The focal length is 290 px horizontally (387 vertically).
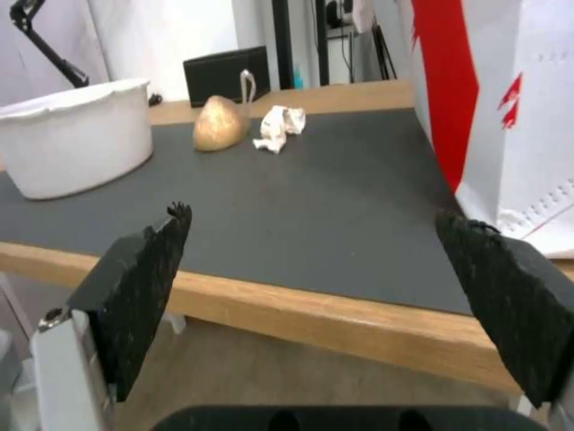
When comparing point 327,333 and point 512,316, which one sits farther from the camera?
point 327,333

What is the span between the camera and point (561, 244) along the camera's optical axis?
0.18 metres

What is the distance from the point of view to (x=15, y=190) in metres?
0.48

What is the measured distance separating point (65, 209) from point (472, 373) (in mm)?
469

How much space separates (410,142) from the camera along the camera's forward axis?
38.3 cm

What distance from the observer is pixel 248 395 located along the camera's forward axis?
1.06 meters

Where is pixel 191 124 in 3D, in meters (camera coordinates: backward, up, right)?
(-0.656, 0.156, -0.217)

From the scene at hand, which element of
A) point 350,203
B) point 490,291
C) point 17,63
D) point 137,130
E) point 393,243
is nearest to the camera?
point 490,291

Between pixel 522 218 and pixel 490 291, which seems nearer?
pixel 490 291

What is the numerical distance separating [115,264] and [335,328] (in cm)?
14.4

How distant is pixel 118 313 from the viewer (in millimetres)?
77

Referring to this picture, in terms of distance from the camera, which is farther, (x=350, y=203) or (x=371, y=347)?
(x=350, y=203)

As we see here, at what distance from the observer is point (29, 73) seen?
1.10 metres

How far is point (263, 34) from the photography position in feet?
3.28

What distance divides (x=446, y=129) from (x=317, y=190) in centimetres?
13.5

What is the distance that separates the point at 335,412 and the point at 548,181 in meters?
0.20

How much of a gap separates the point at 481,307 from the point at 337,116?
466mm

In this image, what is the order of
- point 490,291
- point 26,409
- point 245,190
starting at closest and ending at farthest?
point 26,409, point 490,291, point 245,190

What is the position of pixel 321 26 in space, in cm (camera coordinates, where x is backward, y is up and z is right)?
(-139.2, 68.3, 16.4)

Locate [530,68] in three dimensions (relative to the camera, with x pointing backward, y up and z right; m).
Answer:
(-0.165, 0.063, 0.139)

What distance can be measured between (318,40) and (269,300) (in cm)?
139.4

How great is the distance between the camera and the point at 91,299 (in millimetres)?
74

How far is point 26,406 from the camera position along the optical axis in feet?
0.21
